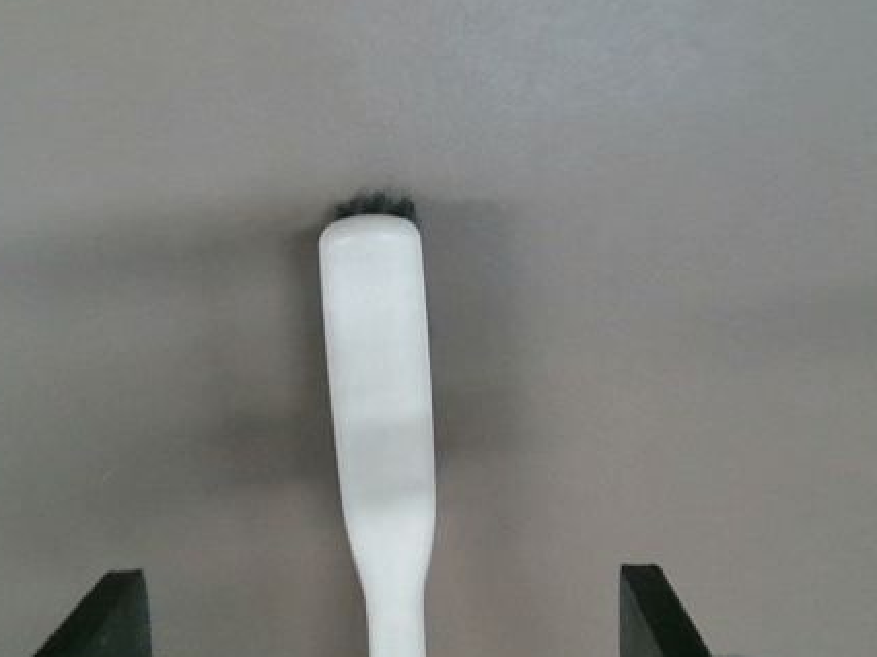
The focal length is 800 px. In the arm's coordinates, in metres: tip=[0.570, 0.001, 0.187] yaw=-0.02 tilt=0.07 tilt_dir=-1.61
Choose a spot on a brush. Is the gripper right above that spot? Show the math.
Brush: at (379, 390)
Going straight down, the gripper lands at: (406, 373)
Error right in the picture ≈ -0.011 m
Error up in the picture ≈ -0.006 m
Picture right, in the arm's axes = (cos(yaw), sin(yaw)) = (cos(-0.02), sin(-0.02)) = (1.000, -0.020)
Picture up, in the arm's axes = (-sin(yaw), cos(yaw)) = (0.020, 1.000)
Move = error right * picture right + error up * picture up = -0.011 * (1.000, -0.020) + (-0.006) * (0.020, 1.000) = (-0.011, -0.006) m
Goal = tip + move = (0.570, 0.001) + (-0.011, -0.006) = (0.559, -0.005) m
Distance to move = sqrt((-0.011)^2 + (-0.006)^2) = 0.013 m
Lined up (within 0.02 m)? 0.013 < 0.02, so yes
